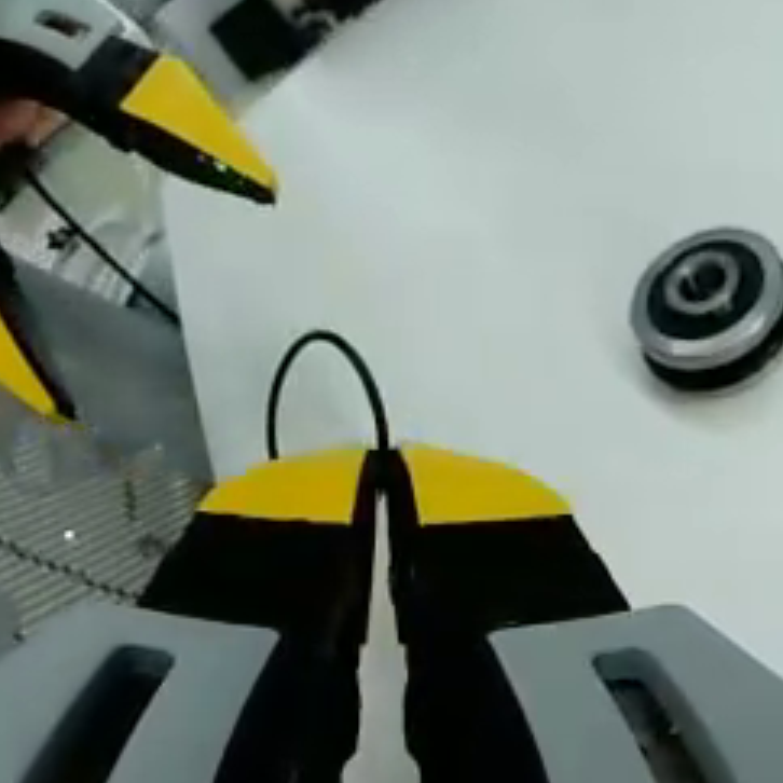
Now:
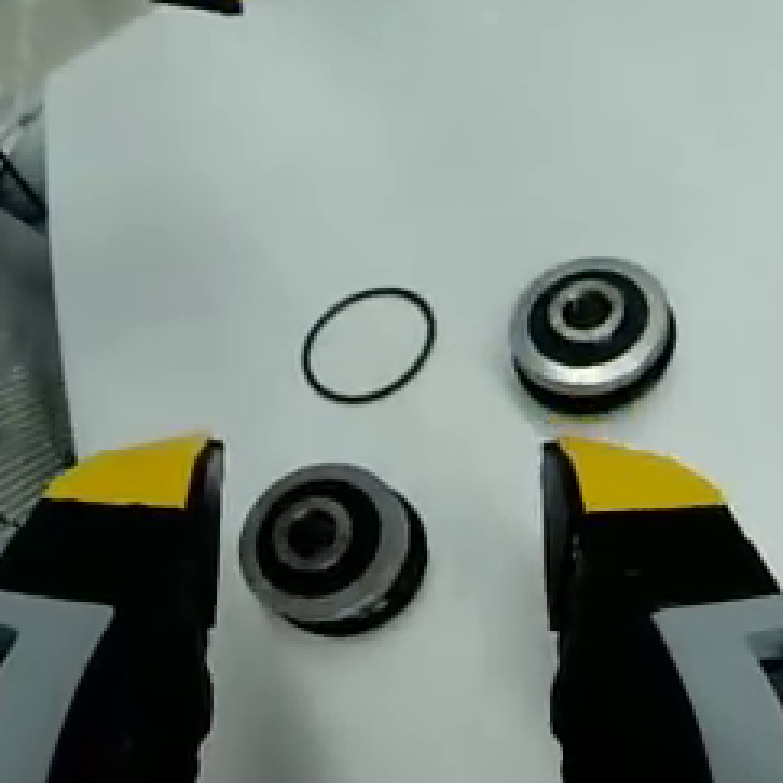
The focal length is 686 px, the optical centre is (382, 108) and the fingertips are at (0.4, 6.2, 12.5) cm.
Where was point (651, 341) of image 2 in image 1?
[771, 299]
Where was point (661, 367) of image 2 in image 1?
out of view
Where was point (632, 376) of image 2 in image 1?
[757, 339]
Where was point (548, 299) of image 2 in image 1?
[663, 280]
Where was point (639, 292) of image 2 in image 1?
[751, 254]
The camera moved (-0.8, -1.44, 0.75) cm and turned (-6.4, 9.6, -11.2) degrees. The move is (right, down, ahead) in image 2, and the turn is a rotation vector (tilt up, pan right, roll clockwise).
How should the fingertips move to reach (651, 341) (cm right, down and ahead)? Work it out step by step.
Same point in image 1: (771, 299)
Lens distortion: too large to triangulate
Estimated depth ≈ 15.1 cm
Right of the camera ≈ 6.5 cm
Down from the camera ≈ 5.7 cm
Offset = (right, down, depth) − fingertips = (6.5, 5.7, 15.1) − (0.4, 6.2, 12.5) = (6.1, -0.5, 2.6) cm
If I closed now, would that point be between the fingertips? no
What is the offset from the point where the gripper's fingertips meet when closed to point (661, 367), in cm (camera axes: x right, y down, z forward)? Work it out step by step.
Same point in image 1: out of view, so can't triangulate
Estimated depth ≈ 15.4 cm
Right of the camera ≈ 7.0 cm
Down from the camera ≈ 6.5 cm
Offset = (right, down, depth) − fingertips = (7.0, 6.5, 15.4) − (0.4, 6.2, 12.5) = (6.6, 0.3, 2.9) cm
If I closed now, would that point be between the fingertips? no
